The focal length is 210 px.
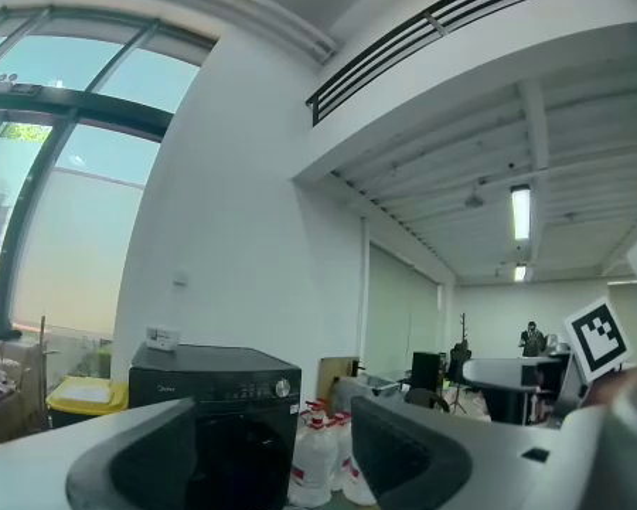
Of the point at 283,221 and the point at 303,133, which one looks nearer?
the point at 283,221

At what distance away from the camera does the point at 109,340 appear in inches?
39.81

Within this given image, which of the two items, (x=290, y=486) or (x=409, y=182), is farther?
(x=409, y=182)

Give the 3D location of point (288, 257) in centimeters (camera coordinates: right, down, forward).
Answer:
(-26.8, 1.6, 189.3)

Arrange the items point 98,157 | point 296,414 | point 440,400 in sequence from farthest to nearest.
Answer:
point 440,400 > point 98,157 > point 296,414

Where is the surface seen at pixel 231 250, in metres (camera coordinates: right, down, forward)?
(-0.653, -0.051, 1.534)

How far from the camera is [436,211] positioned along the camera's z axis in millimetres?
2909

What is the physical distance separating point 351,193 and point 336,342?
1.721 meters

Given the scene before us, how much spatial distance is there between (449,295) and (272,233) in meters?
5.060

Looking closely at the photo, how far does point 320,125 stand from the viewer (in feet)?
6.489

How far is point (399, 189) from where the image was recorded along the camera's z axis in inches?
100.87

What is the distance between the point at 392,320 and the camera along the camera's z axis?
324.0 cm

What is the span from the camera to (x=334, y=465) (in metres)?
0.858

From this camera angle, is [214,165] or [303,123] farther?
[303,123]

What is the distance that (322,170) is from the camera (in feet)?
6.609

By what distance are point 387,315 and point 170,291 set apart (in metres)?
2.895

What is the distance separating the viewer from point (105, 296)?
1.067m

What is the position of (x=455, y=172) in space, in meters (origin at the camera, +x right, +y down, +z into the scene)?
(1.457, -0.905, 2.146)

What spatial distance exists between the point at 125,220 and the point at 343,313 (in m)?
2.249

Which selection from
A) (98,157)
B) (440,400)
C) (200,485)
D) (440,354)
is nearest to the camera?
(200,485)

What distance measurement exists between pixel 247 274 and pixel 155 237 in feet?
2.374

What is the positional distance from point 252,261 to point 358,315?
1447mm

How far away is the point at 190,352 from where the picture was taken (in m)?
0.730
